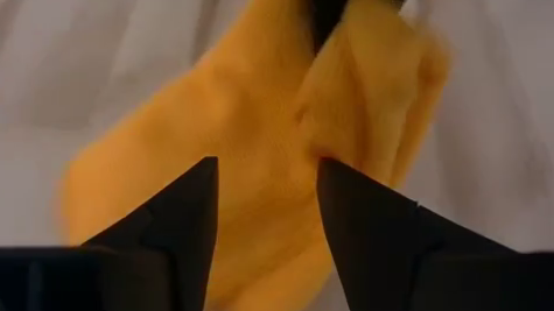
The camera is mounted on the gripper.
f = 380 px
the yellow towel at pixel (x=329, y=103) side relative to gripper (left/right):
right
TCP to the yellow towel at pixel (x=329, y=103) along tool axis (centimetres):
1.0
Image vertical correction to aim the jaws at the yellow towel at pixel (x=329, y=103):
up
